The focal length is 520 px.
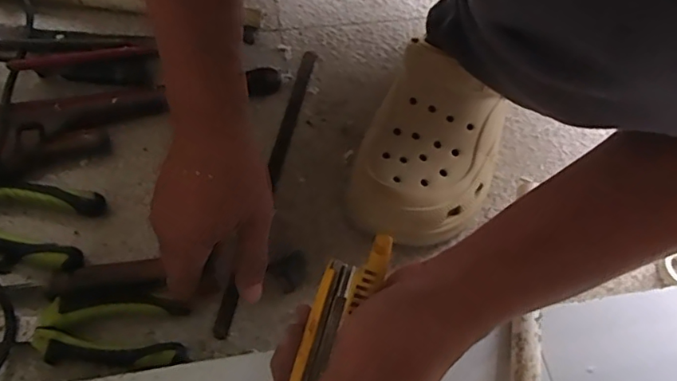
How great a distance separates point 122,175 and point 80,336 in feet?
0.483

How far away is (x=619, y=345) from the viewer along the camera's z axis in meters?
0.423

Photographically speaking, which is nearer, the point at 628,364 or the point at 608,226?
the point at 608,226

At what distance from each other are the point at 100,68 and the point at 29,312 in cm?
22.8

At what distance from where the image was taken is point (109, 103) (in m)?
0.471

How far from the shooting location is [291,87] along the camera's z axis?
52.8 centimetres

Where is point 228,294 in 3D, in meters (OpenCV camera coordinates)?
(-0.090, 0.085, 0.417)

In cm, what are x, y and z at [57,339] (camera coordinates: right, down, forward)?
(-20.7, 11.0, 36.9)

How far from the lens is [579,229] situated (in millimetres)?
278

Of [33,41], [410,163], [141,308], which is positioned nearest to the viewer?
[141,308]

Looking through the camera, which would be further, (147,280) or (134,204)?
(134,204)

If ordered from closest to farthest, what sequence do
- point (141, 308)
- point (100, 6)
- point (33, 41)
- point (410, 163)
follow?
point (141, 308)
point (410, 163)
point (33, 41)
point (100, 6)

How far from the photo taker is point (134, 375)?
14.04 inches

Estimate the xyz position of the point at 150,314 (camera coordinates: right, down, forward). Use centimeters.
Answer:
(-14.6, 9.6, 39.5)

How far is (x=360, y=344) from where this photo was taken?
10.00 inches

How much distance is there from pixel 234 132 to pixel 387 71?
0.254 meters

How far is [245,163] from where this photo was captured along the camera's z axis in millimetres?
353

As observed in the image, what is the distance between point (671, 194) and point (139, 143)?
0.407m

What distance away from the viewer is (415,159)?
0.440 m

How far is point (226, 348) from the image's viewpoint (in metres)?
0.400

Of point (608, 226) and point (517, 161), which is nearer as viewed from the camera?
point (608, 226)

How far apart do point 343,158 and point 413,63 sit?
10.6cm

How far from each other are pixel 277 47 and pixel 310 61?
4.1 centimetres
